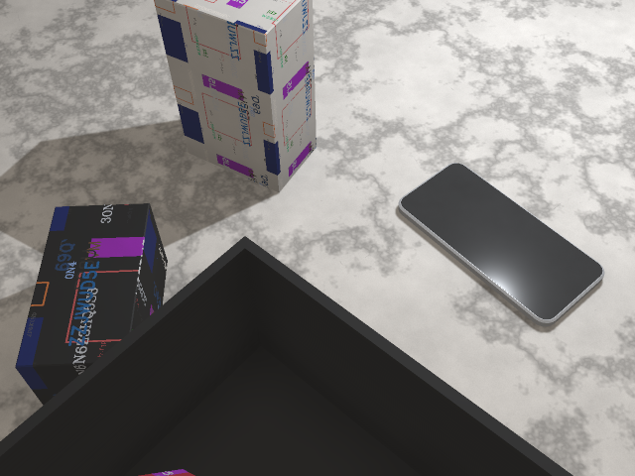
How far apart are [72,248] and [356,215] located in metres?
0.227

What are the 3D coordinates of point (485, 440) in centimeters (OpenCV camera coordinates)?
(8.5, 10.3, 36.6)

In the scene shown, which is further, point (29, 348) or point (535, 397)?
point (535, 397)

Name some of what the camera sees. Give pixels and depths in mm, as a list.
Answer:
- box (89, 291): 469 mm

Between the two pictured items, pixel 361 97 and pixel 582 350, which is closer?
pixel 582 350

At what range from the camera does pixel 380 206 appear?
0.602 meters

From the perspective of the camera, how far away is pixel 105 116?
2.217 feet

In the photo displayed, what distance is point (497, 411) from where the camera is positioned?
48.9cm

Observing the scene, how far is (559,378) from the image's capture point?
0.503m

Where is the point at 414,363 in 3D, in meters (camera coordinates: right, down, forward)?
(0.051, 0.066, 0.379)

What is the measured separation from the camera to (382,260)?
0.568 m

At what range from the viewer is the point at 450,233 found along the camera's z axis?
573 millimetres

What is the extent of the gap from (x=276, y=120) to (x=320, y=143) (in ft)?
0.337

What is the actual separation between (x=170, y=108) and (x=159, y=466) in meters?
0.347

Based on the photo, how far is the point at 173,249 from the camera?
1.898 ft

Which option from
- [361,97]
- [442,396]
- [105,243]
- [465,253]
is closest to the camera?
[442,396]

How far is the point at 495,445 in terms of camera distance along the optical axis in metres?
0.362

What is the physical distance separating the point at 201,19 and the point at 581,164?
0.346 meters
